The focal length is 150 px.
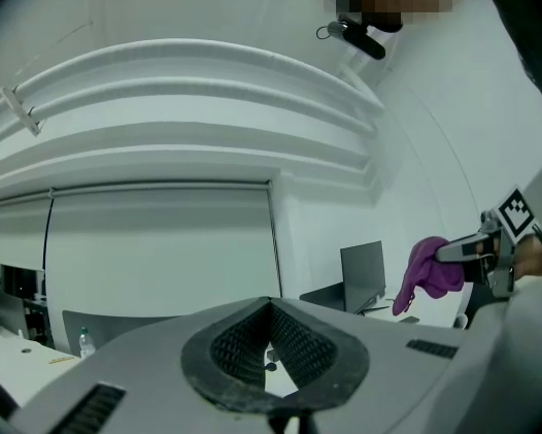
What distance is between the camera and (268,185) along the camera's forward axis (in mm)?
1179

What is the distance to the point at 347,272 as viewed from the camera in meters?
0.69

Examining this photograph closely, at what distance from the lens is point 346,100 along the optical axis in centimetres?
75.1

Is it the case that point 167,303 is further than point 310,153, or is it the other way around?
point 310,153

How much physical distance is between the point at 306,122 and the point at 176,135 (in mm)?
976

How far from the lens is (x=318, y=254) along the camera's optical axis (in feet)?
3.23

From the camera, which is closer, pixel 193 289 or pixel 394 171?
pixel 193 289

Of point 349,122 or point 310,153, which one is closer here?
point 349,122

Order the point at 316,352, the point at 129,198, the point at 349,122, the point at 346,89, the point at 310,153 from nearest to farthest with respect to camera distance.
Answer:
the point at 316,352
the point at 346,89
the point at 129,198
the point at 349,122
the point at 310,153

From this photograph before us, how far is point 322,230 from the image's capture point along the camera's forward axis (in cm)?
104.7

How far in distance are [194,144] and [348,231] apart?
4.169ft

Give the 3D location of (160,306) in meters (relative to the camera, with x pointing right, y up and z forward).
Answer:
(-0.646, -0.520, 0.709)

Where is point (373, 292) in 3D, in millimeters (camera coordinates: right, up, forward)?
(661, -480, 831)

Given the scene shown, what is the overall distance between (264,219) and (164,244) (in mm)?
683

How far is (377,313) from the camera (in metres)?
0.79

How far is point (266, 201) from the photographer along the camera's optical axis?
1164mm

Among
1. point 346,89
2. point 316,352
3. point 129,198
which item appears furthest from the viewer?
point 129,198

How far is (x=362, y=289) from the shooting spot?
748 millimetres

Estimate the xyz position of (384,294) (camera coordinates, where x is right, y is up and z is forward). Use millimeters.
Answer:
(928, -622, 1014)

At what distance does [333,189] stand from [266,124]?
71.4cm

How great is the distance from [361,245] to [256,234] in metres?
0.67

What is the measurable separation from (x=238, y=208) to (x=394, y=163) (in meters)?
1.47

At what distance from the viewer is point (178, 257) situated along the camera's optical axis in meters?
0.84
